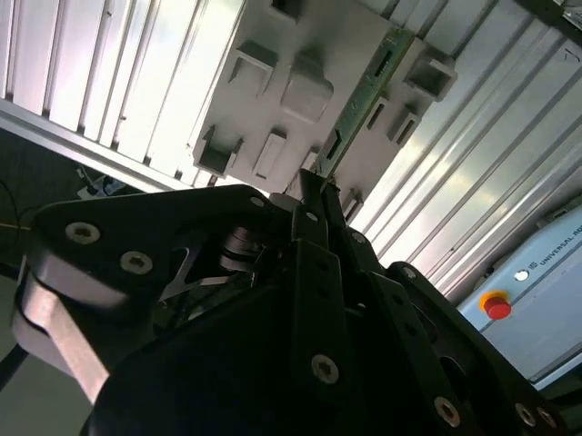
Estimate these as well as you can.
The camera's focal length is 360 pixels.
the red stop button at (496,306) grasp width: 2.9 cm
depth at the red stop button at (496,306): 44.9 cm
